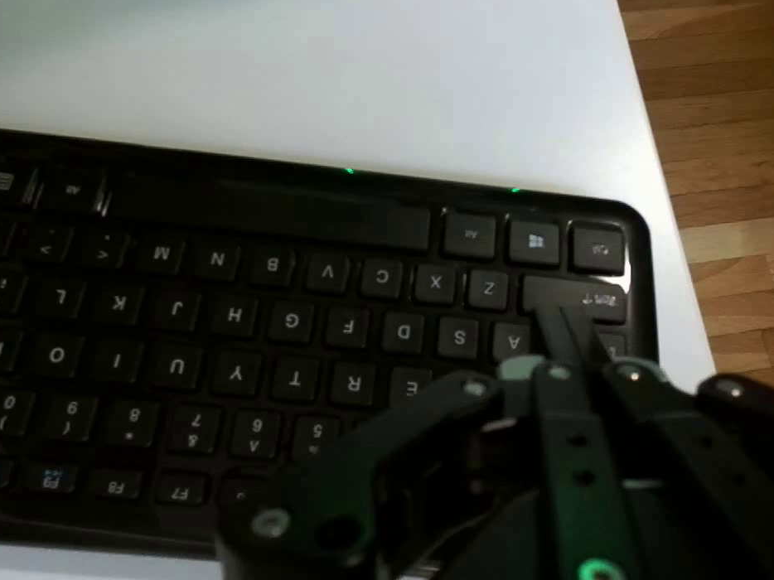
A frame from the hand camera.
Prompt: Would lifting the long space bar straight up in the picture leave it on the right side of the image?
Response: no

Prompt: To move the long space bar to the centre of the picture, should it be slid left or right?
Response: right

